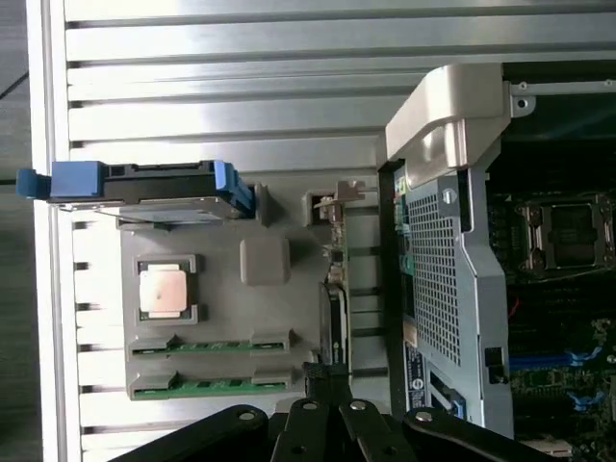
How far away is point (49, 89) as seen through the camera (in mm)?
375

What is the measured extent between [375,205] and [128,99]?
0.27 meters

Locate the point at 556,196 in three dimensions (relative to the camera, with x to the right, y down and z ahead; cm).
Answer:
(24.0, -3.7, 36.0)

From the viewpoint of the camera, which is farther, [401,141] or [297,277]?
[297,277]

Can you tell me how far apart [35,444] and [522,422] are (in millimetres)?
1411

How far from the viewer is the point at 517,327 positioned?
14.07 inches

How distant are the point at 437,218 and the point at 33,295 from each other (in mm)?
1351

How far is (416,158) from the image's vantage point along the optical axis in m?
0.30

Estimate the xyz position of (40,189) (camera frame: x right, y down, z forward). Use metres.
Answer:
(-0.151, -0.026, 0.213)

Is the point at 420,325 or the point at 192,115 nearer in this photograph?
the point at 420,325

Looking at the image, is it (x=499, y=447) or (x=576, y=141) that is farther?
(x=576, y=141)

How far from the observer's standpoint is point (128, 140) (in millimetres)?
373

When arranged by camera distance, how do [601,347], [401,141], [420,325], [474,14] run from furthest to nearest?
1. [474,14]
2. [601,347]
3. [420,325]
4. [401,141]

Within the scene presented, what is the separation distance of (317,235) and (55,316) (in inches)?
10.59

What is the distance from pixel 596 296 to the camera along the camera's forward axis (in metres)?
0.36

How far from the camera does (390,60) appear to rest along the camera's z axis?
38.2 cm

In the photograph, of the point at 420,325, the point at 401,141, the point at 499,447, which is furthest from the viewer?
the point at 420,325

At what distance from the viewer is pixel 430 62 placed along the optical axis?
38.3 centimetres

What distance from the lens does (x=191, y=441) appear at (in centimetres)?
8.5

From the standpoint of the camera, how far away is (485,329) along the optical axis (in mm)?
206

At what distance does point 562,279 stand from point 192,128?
1.270 feet

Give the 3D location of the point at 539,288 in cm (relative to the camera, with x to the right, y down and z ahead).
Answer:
(22.1, 5.0, 35.8)

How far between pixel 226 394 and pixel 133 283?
0.14 metres
